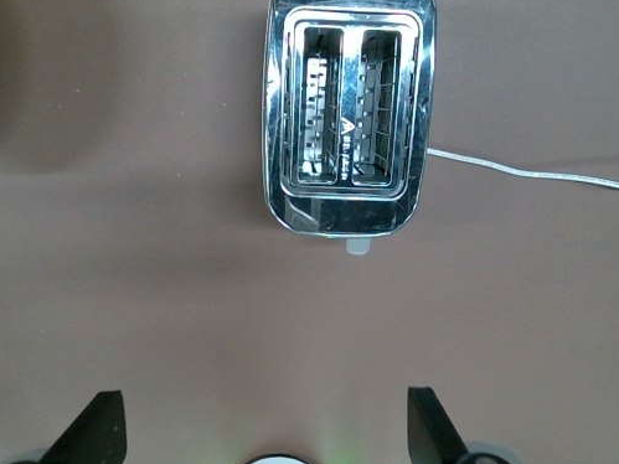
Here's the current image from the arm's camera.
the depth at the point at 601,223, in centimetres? 65.9 centimetres.
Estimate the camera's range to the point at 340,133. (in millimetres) 449 millimetres.
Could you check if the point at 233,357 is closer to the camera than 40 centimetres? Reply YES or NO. NO.
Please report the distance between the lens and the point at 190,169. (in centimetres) 62.6 centimetres.
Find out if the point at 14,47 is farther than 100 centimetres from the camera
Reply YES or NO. NO.
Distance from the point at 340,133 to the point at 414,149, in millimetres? 72 millimetres.
